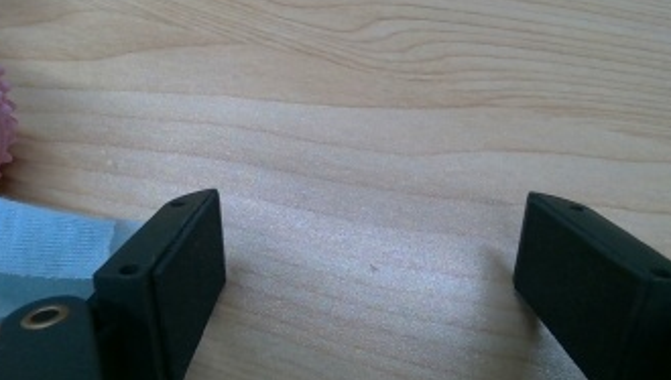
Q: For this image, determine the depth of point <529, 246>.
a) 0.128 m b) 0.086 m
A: b
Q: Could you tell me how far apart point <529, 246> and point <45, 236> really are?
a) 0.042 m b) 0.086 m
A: b
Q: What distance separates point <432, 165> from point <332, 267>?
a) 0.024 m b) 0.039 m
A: b
